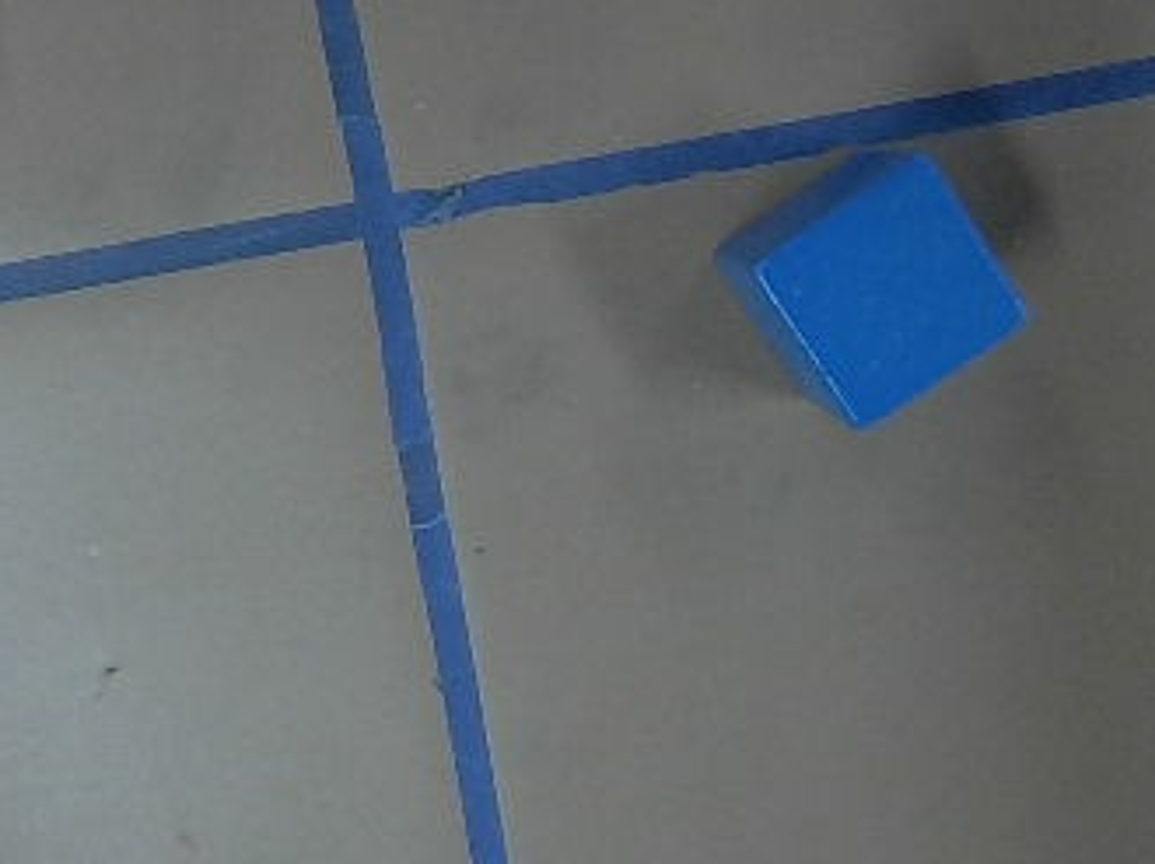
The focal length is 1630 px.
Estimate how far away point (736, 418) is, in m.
0.438
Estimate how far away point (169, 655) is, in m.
0.446
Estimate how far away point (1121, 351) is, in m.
0.437
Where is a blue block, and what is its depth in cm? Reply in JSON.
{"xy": [873, 281], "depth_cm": 38.3}
